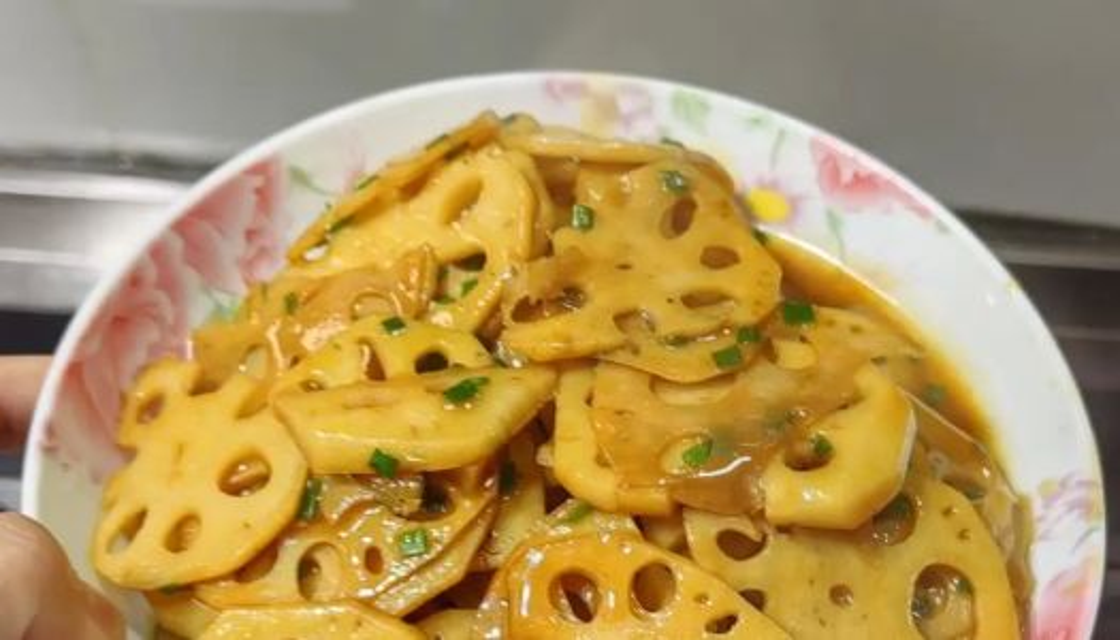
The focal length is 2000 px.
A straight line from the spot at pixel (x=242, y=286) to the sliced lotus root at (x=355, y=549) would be 8.5 cm long.
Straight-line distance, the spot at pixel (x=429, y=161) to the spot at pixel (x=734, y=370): 8.3 cm.
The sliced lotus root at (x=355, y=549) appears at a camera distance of 37.7 cm.
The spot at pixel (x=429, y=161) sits 42.0 cm from the camera.
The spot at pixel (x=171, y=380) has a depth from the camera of 41.1 cm.
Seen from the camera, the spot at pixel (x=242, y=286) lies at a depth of 43.8 cm.
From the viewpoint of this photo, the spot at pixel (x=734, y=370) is 38.3 cm away.
